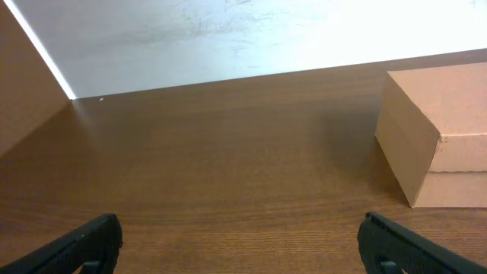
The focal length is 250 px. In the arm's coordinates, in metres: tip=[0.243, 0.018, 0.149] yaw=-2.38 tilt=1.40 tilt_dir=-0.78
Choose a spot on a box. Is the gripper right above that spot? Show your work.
Box: pixel (431, 122)
Where the gripper would land: below the picture
Gap right in the picture ≈ 0.159 m
Gap up in the picture ≈ 0.128 m
Picture right, in the arm's axes = (cos(yaw), sin(yaw)) = (cos(-2.38), sin(-2.38)) = (-0.724, -0.690)
Picture up, in the arm's axes = (-sin(yaw), cos(yaw)) = (0.690, -0.724)
Move = gap right × picture right + gap up × picture up = 0.159 × (-0.724, -0.690) + 0.128 × (0.690, -0.724) = (-0.027, -0.202) m
Goal = tip + move = (0.243, 0.018) + (-0.027, -0.202) = (0.216, -0.184) m
Length of the move = √((-0.027)² + (-0.202)²) = 0.204 m
Lined up (within 0.02 m)? 0.204 ≥ 0.02, so no
